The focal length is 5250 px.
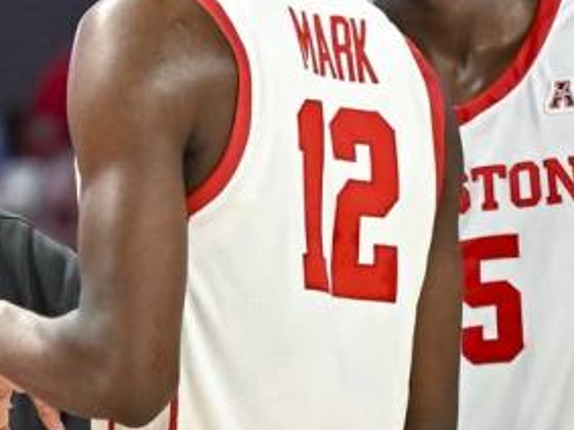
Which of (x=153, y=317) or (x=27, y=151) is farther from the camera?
(x=27, y=151)

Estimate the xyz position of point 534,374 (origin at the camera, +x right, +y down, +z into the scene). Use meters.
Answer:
(0.38, 0.25, 8.11)

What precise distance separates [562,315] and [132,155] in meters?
1.56

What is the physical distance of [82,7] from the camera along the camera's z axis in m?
17.2

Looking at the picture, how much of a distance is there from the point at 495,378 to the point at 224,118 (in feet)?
4.58

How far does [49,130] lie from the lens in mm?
16178

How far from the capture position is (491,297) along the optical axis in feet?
26.9

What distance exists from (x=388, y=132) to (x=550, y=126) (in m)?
1.12

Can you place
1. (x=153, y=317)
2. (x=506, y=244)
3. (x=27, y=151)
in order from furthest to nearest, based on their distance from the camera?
(x=27, y=151), (x=506, y=244), (x=153, y=317)

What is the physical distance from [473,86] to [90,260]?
5.96ft

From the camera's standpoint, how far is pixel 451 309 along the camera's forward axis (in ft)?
24.5

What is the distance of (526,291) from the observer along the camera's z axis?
8.18 meters

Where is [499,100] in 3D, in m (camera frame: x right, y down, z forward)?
(0.34, -0.18, 8.36)

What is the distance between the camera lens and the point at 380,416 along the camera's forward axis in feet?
23.4

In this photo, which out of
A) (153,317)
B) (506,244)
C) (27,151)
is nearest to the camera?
(153,317)

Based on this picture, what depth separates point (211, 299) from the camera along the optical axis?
6.91 metres

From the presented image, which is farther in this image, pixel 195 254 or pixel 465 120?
pixel 465 120

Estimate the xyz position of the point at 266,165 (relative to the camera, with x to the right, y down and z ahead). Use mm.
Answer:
(-27, -65, 6901)

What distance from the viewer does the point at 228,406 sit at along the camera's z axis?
6.94 meters

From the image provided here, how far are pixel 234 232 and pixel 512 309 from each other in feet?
4.48

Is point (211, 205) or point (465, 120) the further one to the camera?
point (465, 120)

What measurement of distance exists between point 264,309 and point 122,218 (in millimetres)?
343

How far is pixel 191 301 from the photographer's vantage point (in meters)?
6.92
